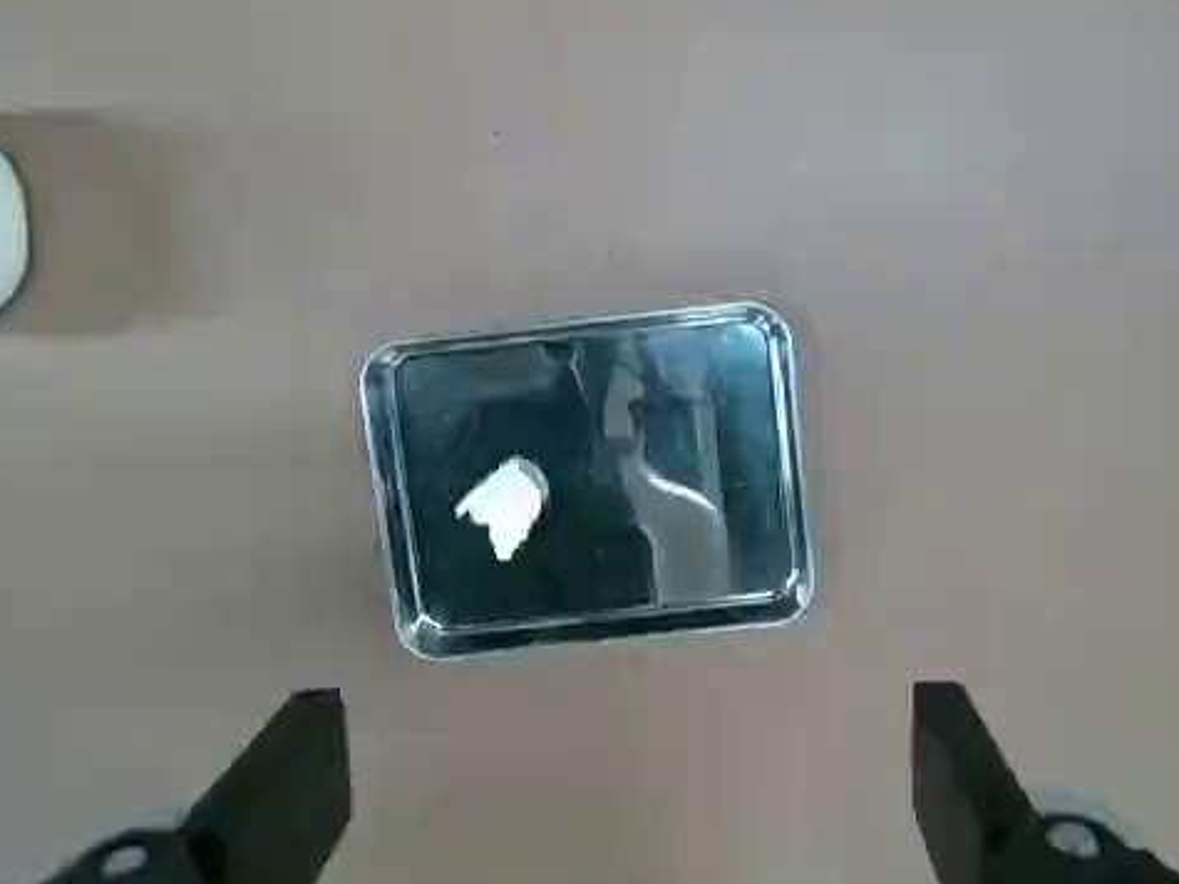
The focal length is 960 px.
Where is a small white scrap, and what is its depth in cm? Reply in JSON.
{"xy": [502, 500], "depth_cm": 60.4}
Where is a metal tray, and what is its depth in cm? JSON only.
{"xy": [587, 473], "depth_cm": 60.2}
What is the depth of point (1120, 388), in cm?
60.2
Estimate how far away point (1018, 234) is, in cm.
59.3
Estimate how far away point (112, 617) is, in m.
0.616
